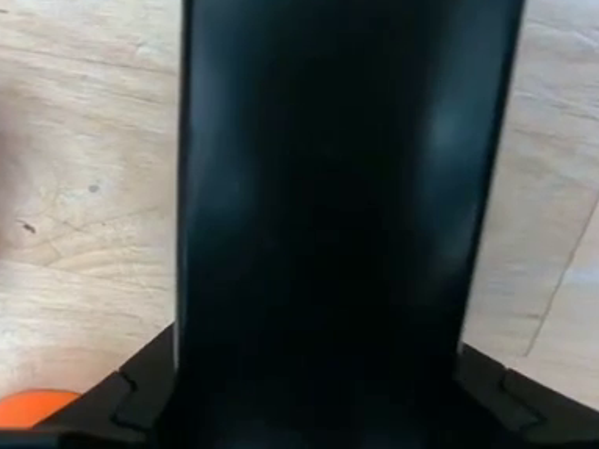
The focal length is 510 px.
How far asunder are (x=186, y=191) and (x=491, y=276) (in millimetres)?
68

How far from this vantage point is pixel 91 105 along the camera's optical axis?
92 millimetres

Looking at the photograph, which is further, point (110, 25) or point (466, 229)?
point (110, 25)

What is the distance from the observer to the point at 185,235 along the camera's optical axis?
6.2cm

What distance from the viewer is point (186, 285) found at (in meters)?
0.063

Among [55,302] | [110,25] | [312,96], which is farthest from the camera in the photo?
[55,302]

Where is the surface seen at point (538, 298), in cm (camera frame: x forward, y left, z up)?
(10.5, -4.6, -1.5)

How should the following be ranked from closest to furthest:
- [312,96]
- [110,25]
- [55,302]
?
[312,96] < [110,25] < [55,302]

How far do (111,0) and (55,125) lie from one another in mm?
26

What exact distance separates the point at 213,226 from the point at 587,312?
8.2 centimetres

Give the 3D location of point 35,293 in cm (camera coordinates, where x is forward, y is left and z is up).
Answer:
(10.7, 5.9, -1.5)

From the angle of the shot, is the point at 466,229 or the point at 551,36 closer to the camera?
the point at 466,229

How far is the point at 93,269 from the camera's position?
104mm

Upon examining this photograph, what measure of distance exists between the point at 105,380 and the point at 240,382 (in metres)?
0.019

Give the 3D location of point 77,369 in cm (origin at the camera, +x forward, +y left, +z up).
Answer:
(11.4, 5.3, -3.5)

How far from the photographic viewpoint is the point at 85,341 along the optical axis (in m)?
0.111

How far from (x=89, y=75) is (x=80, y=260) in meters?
0.039

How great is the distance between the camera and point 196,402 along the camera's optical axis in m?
0.066

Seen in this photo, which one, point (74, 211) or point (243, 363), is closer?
point (243, 363)

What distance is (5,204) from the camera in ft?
0.323

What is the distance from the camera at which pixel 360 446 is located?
6.8cm

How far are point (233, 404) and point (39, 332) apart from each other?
6.8cm

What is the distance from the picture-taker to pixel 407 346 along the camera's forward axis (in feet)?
0.213
